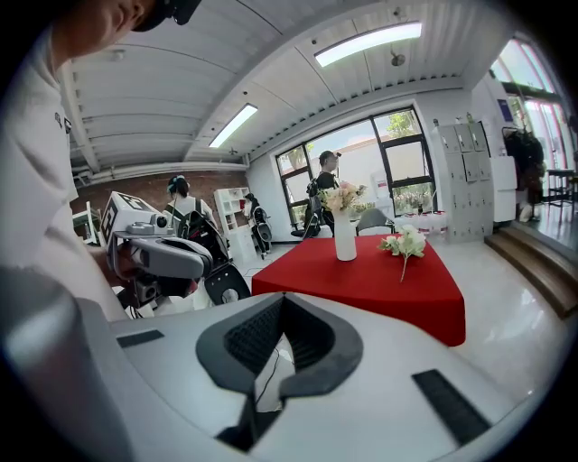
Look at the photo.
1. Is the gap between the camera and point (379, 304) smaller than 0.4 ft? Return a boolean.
false
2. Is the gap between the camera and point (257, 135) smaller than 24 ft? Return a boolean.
true
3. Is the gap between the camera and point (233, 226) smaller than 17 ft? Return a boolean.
true
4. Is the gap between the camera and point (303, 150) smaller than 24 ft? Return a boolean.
true
